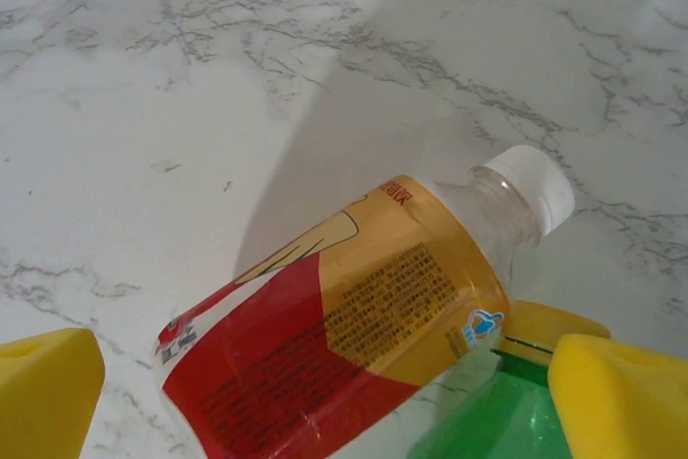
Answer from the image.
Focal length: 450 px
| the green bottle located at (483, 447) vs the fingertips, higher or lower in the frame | lower |
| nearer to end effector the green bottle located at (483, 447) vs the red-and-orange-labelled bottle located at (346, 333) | red-and-orange-labelled bottle |
